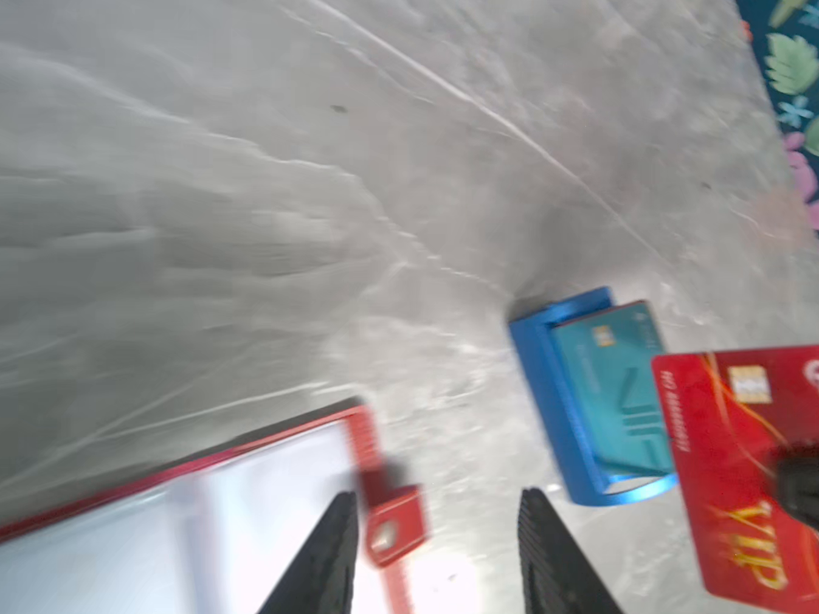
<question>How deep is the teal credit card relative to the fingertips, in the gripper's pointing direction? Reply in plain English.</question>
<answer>Only counting the approach direction, the teal credit card is forward of the fingertip plane by 10.6 cm.</answer>
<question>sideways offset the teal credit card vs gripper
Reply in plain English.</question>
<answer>The side offset from the fingertips to the teal credit card works out to 9.0 cm right.</answer>
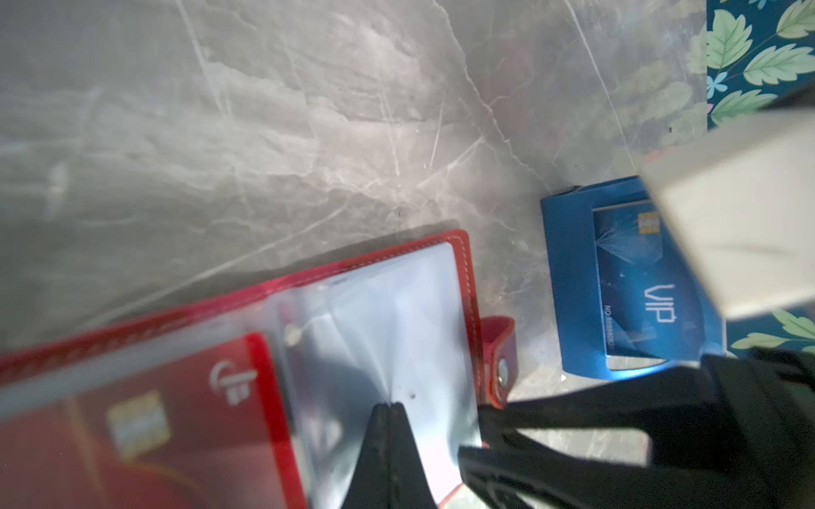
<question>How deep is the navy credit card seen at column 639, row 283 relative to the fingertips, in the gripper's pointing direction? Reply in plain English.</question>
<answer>Only counting the approach direction, the navy credit card seen at column 639, row 283 is forward of the fingertip plane by 7.2 cm.</answer>
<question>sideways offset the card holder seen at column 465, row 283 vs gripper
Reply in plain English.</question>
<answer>The side offset from the fingertips to the card holder seen at column 465, row 283 works out to 3.3 cm right.</answer>
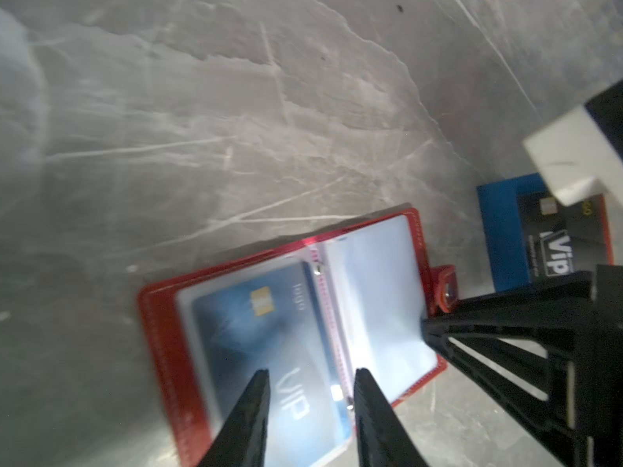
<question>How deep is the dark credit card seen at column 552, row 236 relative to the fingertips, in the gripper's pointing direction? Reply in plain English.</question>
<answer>Only counting the approach direction, the dark credit card seen at column 552, row 236 is forward of the fingertip plane by 10.6 cm.</answer>
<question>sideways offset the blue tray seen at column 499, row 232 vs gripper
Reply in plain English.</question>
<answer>The side offset from the fingertips to the blue tray seen at column 499, row 232 works out to 14.5 cm right.</answer>
